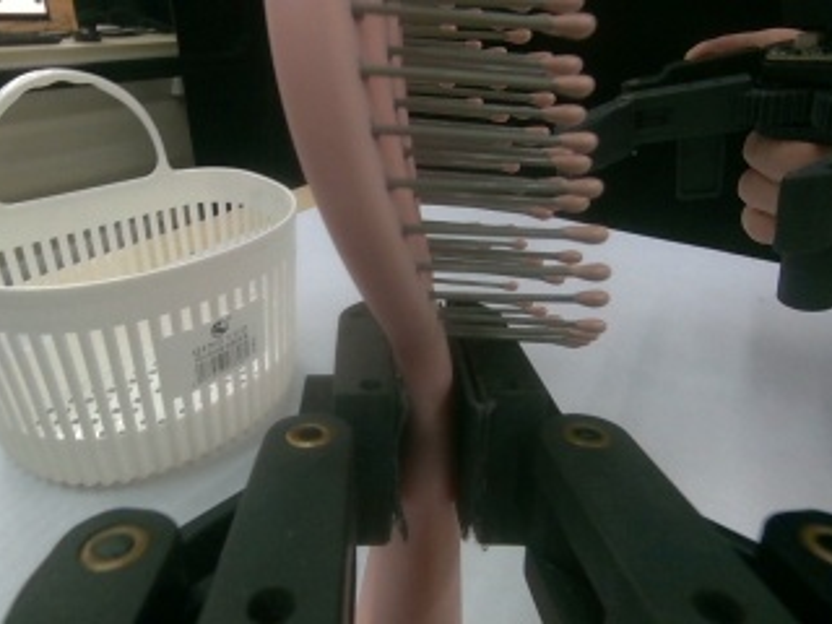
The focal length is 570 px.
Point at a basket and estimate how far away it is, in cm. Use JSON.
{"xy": [110, 292], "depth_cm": 19.3}
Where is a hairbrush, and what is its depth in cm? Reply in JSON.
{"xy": [362, 84], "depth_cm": 6.5}
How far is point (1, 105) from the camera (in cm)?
23.9
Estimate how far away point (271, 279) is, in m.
0.25
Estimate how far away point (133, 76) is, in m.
1.38
